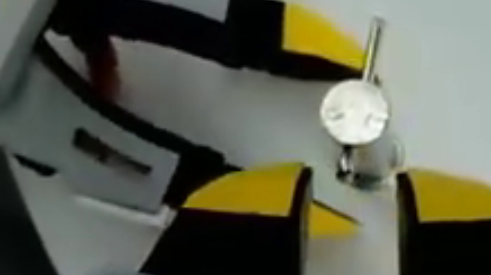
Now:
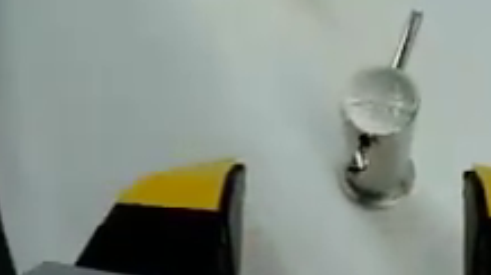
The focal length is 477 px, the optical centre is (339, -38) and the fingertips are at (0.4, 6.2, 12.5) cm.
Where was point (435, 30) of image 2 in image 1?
[406, 14]
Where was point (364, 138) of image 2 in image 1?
[345, 145]
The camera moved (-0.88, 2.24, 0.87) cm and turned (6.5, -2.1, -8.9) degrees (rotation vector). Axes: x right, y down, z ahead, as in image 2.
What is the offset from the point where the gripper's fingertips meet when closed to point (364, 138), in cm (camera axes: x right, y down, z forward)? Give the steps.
Match in image 1: (345, 145)
Lens distortion: small
With the camera's turn undone = (345, 145) rotated by (-6.5, 2.1, 8.9) degrees = (329, 210)
Shift in y = 210 - 138 = 72 px
Pixels from centre = 210 - (-38) = 248 px
Depth = (focal length · move down - pixels from centre · move ahead) / shift = (477 · 2.24 - 248 · 0.87) / 72 = (1068.48 - 215.76) / 72 = 852.72 / 72 = 11.8 cm
Right of the camera ≈ 0.7 cm
Down from the camera ≈ 4.6 cm
From the fingertips = (right, down, depth) - fingertips = (0.7, 4.6, 11.8) - (0.4, 6.2, 12.5) = (0.3, -1.6, -0.7) cm
If I closed now, would that point be between the fingertips? maybe
